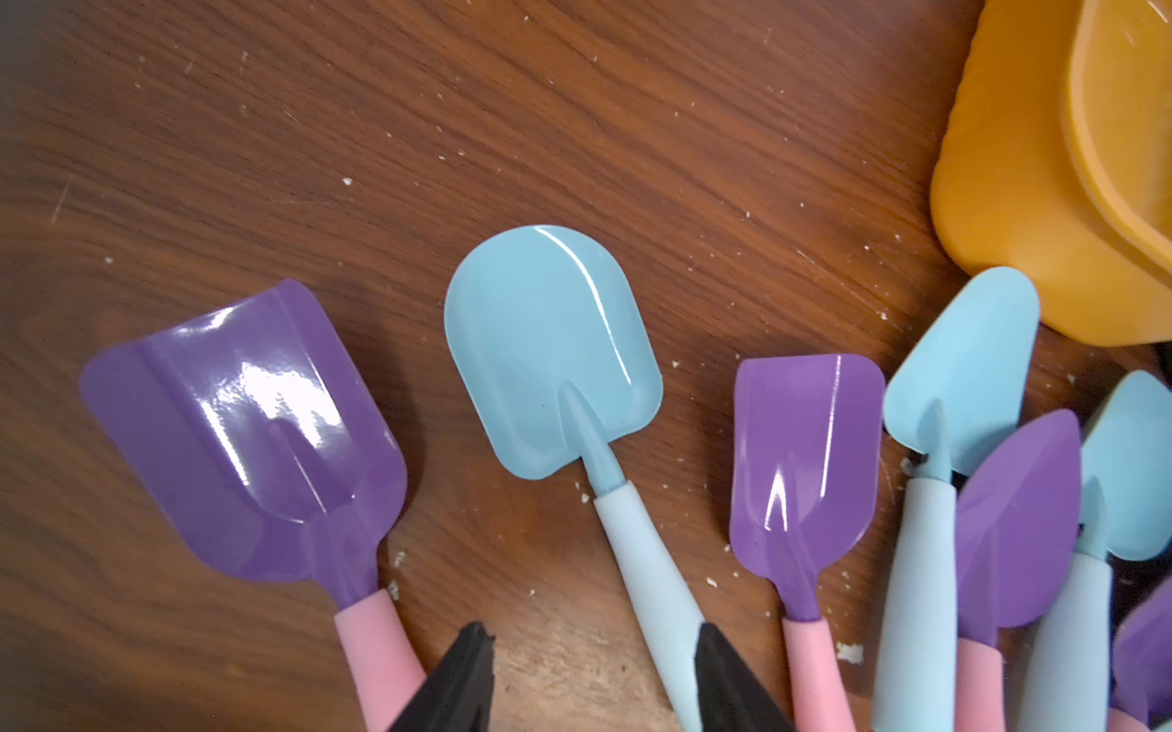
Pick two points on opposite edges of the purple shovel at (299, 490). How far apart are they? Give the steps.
Physical span ~ 11.9 cm
Edge pixels: (181, 325), (404, 635)
Apparent span = sqrt((404 - 181)**2 + (635 - 325)**2) = 382 px
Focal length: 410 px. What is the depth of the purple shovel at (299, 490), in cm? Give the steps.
Distance from the camera = focal length * physical span / apparent span = 410 * 11.9 / 382 = 12.8 cm
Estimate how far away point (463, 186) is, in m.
0.168
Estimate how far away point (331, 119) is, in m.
0.160
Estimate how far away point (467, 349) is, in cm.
15.6
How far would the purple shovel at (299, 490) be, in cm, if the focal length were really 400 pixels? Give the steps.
Distance from the camera = focal length * physical span / apparent span = 400 * 11.9 / 382 = 12.5 cm
